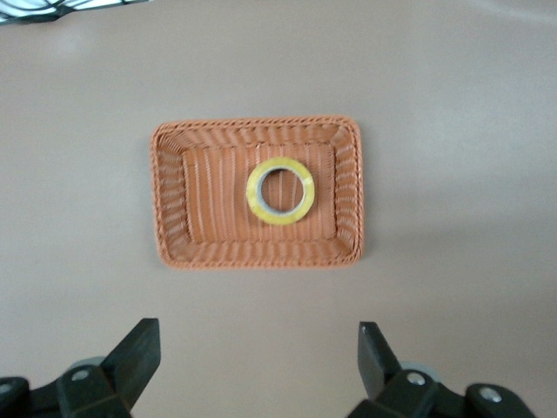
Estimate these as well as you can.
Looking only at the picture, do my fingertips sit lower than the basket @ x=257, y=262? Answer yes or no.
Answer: Yes
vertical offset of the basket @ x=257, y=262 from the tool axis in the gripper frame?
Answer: 5.6 centimeters down
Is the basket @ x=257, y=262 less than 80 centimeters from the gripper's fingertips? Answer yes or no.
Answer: Yes
